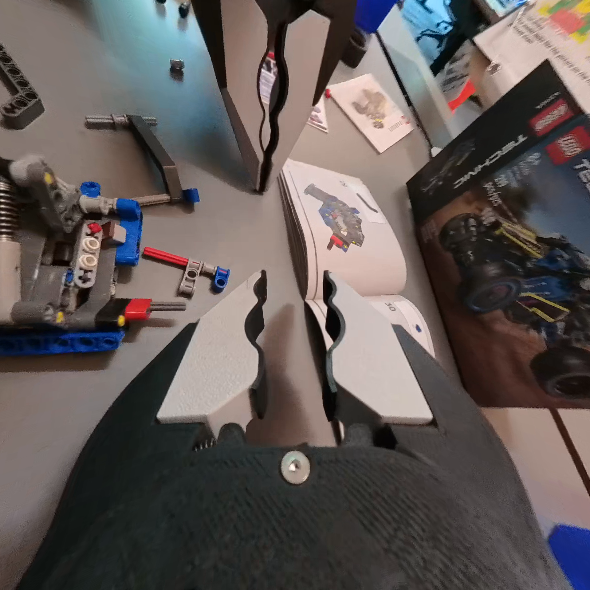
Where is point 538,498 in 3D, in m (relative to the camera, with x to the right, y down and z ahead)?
(0.223, 0.186, 0.227)

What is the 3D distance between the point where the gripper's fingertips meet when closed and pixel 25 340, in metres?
0.122

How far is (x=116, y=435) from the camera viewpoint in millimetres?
58

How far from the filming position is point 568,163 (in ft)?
0.581

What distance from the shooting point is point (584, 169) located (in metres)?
0.170

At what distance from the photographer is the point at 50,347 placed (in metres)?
0.095

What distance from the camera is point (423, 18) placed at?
3.704 m

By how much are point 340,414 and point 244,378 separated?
0.030m

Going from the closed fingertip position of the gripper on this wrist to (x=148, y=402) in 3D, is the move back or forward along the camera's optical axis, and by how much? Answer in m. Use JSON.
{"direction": "back", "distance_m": 0.087}

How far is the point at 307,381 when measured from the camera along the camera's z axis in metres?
0.161

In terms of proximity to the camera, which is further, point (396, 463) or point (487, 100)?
point (487, 100)

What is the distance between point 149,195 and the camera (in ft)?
0.507

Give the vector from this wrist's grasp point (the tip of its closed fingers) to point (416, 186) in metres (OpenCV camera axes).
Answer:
(0.143, -0.114, 0.140)

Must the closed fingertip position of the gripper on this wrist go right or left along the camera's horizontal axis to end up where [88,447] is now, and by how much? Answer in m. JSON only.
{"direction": "left", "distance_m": 0.047}

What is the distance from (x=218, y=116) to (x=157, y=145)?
79 mm

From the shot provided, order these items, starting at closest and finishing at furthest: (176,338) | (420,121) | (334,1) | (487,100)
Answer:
(176,338) < (334,1) < (487,100) < (420,121)

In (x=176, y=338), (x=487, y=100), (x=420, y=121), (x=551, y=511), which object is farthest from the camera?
(x=420, y=121)

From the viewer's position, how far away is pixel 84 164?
0.467ft

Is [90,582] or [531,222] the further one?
[531,222]

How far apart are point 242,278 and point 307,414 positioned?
0.316ft

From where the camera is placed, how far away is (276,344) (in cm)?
16.0

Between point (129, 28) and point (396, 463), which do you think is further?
point (129, 28)

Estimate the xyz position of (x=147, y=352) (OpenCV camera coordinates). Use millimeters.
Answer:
(-75, 29, 126)

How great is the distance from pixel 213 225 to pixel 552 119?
0.265 m

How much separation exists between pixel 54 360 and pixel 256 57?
18.7 cm

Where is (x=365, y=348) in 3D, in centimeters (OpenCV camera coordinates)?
(2.3, 1.8, 8.2)

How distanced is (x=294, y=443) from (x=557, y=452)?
1.043ft
